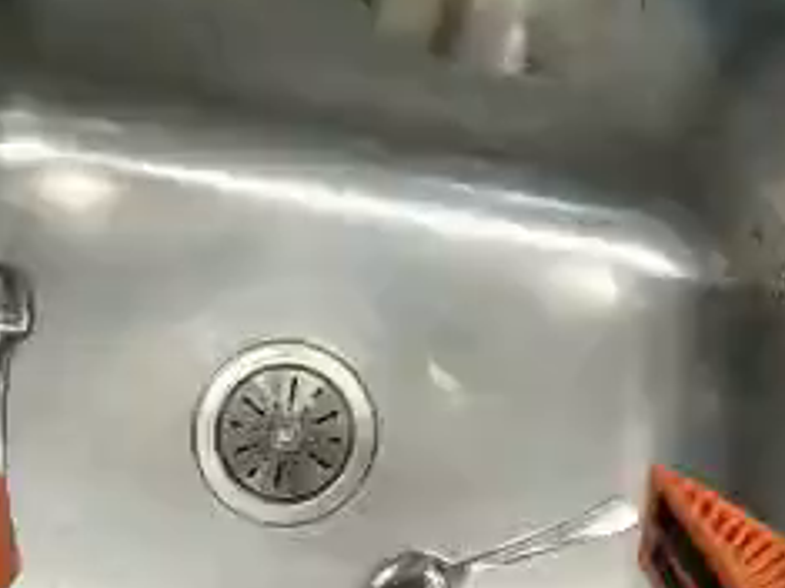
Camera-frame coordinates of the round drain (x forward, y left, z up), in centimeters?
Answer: 50.0, 2.1, -7.3
